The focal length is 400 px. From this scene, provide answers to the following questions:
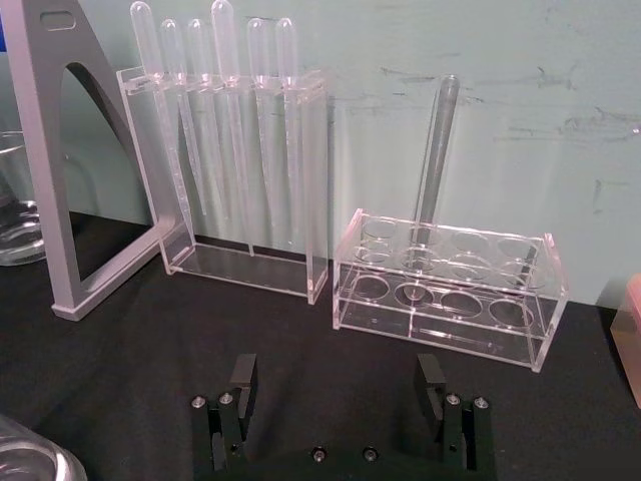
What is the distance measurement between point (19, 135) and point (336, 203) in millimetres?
348

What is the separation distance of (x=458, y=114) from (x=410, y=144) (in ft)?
0.14

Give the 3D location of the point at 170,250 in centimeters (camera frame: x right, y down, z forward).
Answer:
(-14.4, 0.9, 38.5)

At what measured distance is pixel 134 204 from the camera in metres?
0.47

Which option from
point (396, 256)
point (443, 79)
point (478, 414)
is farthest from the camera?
point (396, 256)

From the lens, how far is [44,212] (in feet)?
1.00

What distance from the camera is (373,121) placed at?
32.6 centimetres

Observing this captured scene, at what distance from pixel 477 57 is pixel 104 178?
415 millimetres

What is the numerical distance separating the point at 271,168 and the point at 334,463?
315mm

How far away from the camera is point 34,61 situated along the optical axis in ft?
0.89

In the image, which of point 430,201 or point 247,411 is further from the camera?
point 430,201

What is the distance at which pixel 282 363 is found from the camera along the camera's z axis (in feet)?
0.96

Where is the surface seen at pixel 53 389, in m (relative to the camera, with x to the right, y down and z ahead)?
(-0.186, 0.105, 0.275)

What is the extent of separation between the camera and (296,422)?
0.25 m

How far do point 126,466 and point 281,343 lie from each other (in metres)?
0.13

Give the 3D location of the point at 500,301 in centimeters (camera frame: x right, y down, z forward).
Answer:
(15.5, 5.1, 33.3)

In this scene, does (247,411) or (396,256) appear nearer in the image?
(247,411)

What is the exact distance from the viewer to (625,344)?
289mm

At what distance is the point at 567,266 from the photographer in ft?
1.09

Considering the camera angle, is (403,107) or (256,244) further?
(256,244)

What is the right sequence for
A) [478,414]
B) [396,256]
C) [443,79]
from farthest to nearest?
[396,256] > [443,79] > [478,414]

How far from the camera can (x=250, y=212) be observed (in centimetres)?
41.6

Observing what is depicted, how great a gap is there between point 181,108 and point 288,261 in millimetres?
178
